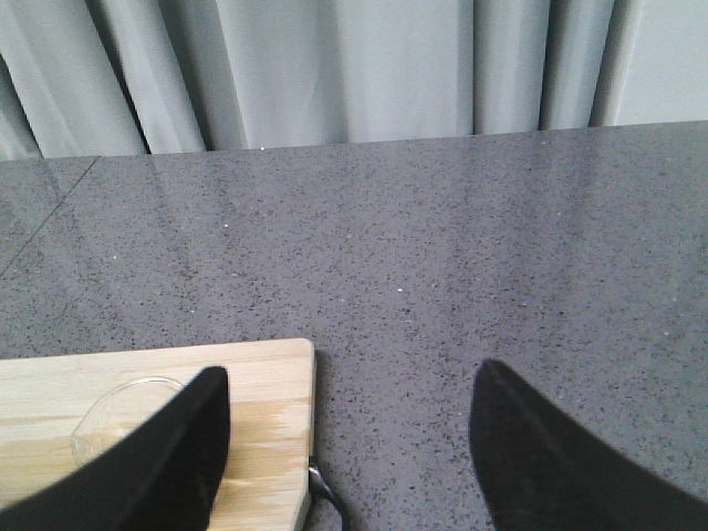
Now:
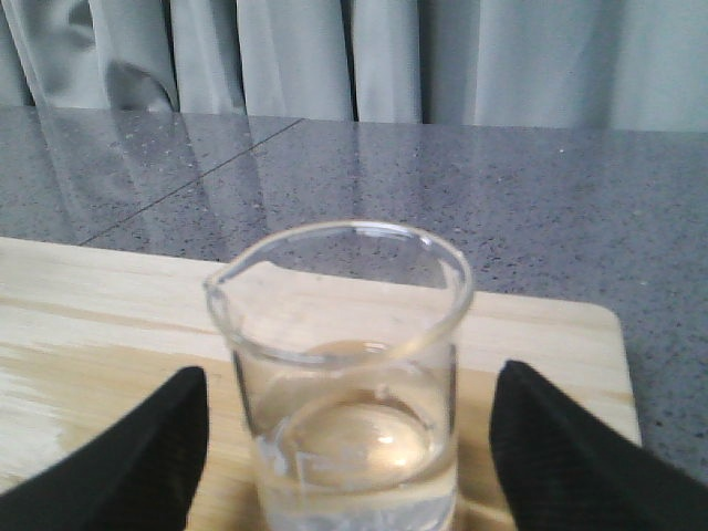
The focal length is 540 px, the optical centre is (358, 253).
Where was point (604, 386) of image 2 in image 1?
[297, 394]
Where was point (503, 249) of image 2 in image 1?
[264, 287]
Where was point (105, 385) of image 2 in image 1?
[19, 470]
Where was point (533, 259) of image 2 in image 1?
[282, 293]
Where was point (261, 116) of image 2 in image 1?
[58, 159]
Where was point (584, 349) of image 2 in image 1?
[291, 372]
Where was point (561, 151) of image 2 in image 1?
[309, 175]
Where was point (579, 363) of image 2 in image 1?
[287, 382]
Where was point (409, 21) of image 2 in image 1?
[173, 74]
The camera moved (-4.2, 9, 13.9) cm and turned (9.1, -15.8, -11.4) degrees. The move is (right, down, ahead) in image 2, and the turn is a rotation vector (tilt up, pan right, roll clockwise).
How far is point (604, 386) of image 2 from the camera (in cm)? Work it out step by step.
In image 1: (297, 394)
Lens distortion: small
Without the rotation = (297, 394) rotated by (-9.1, 15.8, 11.4) degrees = (410, 489)
Disparity in x = 410 - 604 = -194 px
Pixels from centre = 410 - 358 = 52 px
Depth = (focal length * move right - pixels from centre * move ahead) / disparity = (540 * (-4.2) - 52 * 13.9) / (-194) = (-2268 - 722.8) / (-194) = -2990.8 / (-194) = 15.4 cm
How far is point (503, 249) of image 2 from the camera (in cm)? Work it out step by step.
In image 1: (264, 287)
Lens distortion: small
Without the rotation = (264, 287) rotated by (-9.1, 15.8, 11.4) degrees = (399, 369)
Disparity in y = 369 - 249 = 120 px
Pixels from centre = 369 - 253 = 116 px
Depth = (focal length * move down - pixels from centre * move ahead) / disparity = (540 * 9 - 116 * 13.9) / 120 = (4860 - 1612.4) / 120 = 3247.6 / 120 = 27.1 cm
